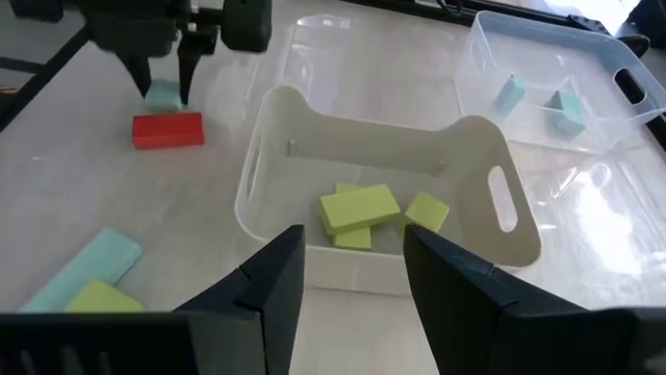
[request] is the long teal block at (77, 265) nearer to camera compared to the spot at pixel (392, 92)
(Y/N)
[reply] Y
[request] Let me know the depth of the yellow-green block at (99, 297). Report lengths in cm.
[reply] Approximately 20.3 cm.
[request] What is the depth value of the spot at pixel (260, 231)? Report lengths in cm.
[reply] The depth is 27.5 cm.
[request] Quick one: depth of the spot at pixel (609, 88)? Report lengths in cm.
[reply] 42.4 cm or so.
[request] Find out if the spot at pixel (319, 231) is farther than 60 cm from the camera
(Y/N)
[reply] N
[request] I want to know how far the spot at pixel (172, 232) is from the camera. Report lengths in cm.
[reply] Depth: 26.4 cm.
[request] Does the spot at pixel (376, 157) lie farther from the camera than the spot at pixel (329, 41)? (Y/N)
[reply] N
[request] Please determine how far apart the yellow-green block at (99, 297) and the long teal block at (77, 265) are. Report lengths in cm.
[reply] Roughly 3.8 cm.
